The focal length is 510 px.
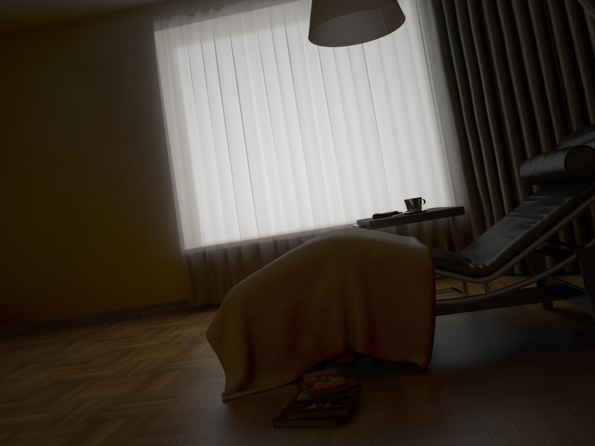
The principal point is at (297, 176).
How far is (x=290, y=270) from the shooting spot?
1.93 meters

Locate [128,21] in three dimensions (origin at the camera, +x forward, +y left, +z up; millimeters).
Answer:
(4161, 1373, 1258)

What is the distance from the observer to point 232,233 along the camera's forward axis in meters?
3.87

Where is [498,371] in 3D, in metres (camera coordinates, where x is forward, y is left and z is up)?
(1.69, -0.66, -0.64)

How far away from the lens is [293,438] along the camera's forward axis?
1435mm

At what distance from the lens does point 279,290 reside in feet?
6.35

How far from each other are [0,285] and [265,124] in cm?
257

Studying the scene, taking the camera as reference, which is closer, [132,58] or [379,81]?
[379,81]

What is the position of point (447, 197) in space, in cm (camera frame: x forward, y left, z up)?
(369, -108, -15)

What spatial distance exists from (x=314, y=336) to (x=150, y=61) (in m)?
2.96

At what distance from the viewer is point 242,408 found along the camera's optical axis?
1.73 m

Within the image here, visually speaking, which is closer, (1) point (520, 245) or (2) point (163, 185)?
(1) point (520, 245)

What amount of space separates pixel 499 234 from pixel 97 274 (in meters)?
3.16

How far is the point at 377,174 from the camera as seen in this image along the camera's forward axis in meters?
3.74

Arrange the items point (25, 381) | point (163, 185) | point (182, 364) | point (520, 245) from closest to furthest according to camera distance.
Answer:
point (520, 245), point (182, 364), point (25, 381), point (163, 185)

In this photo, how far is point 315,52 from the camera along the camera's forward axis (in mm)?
3845

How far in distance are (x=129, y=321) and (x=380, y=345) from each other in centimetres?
269

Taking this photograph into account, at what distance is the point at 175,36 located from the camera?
402 cm

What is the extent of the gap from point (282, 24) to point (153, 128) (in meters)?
1.30

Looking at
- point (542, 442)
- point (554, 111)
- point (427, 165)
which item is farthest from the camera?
point (427, 165)

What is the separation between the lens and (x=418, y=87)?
370 cm

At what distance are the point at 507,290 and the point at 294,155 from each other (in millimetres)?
2201

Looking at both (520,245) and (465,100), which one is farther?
(465,100)
